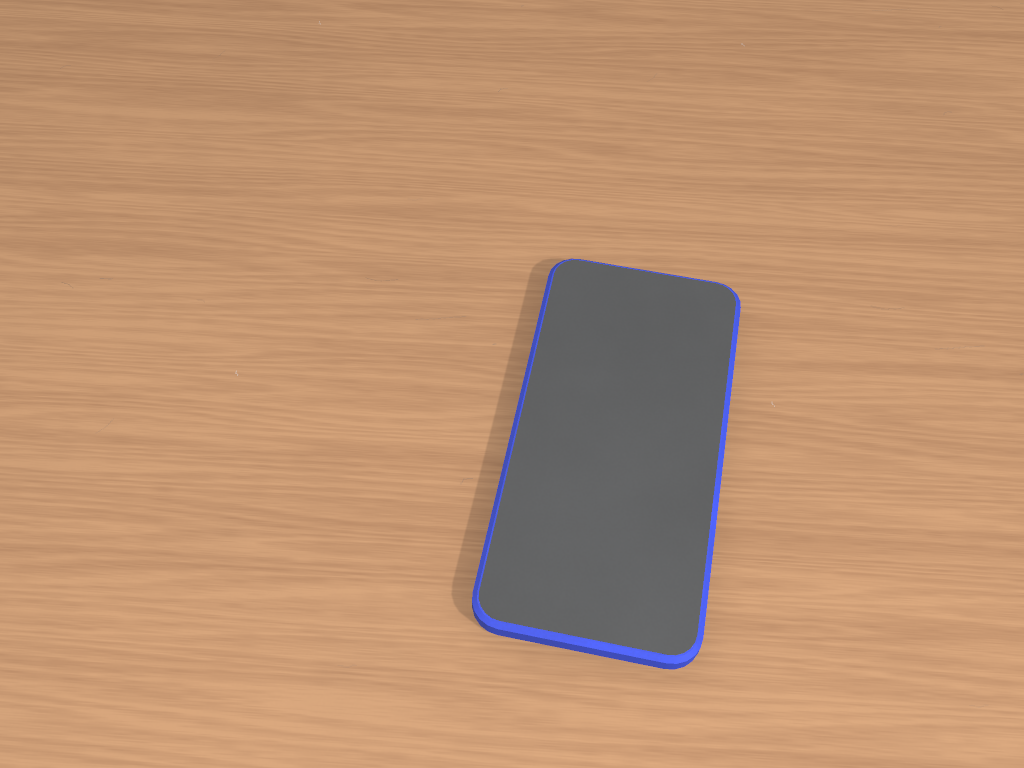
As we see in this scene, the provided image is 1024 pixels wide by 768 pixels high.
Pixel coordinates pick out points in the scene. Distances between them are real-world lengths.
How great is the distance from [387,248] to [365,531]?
0.115 meters

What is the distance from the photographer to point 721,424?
14.03 inches

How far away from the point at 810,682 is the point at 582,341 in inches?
5.19

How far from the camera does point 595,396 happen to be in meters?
0.362

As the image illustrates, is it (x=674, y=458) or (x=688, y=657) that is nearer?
(x=688, y=657)

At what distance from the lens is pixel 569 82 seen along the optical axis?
456 mm

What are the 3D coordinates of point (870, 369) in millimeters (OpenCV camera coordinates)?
(125, -5, 379)

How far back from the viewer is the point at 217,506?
1.137 feet

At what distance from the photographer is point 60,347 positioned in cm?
37.9

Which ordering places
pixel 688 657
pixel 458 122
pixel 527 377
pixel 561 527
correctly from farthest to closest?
pixel 458 122
pixel 527 377
pixel 561 527
pixel 688 657

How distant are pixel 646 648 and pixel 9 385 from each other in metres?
0.230

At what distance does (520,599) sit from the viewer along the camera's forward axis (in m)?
0.322

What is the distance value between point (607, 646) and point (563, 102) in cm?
23.4

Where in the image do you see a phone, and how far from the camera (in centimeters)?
[614, 467], 34.7 centimeters

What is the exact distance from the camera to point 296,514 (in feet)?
1.133

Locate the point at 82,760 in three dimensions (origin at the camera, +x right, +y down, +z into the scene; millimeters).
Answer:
(-119, 105, 303)

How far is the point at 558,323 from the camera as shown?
0.378 metres

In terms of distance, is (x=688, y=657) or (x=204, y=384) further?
(x=204, y=384)
